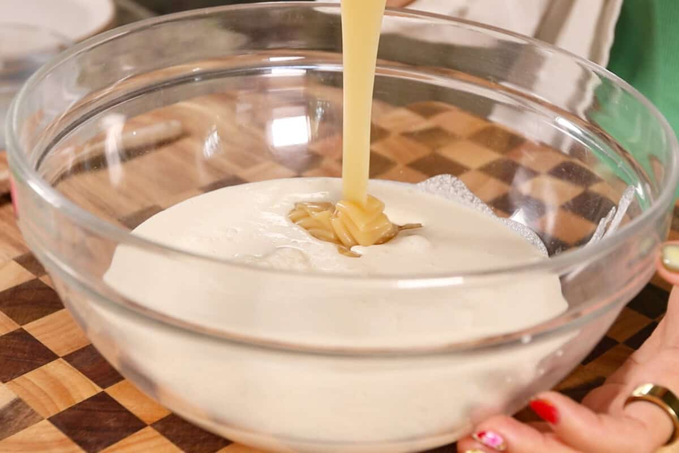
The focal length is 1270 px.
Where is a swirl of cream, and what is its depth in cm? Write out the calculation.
Position in the image: (348, 223)
Edges: (288, 216), (420, 227)
Size in the image = √((420 - 288)² + (227 - 216)²) = 132 px
Real size ≈ 5.7 cm
Depth = focal length · real size / size in the image = 1270 · 5.7 / 132 = 54.8 cm
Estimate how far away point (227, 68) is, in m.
0.625
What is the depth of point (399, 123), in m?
0.647
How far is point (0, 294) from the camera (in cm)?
54.2
